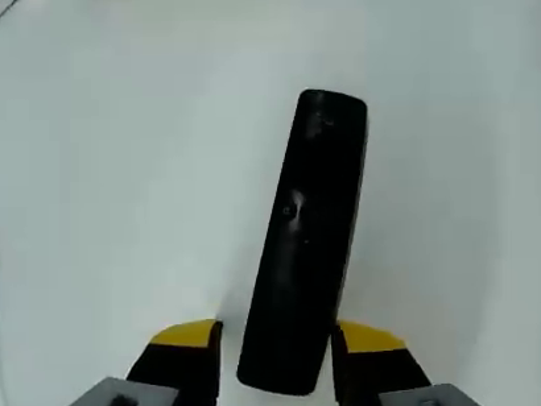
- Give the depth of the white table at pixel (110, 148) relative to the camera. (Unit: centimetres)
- 15.1cm
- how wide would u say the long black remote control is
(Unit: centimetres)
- 3.8cm
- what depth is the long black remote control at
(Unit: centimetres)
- 12.4cm
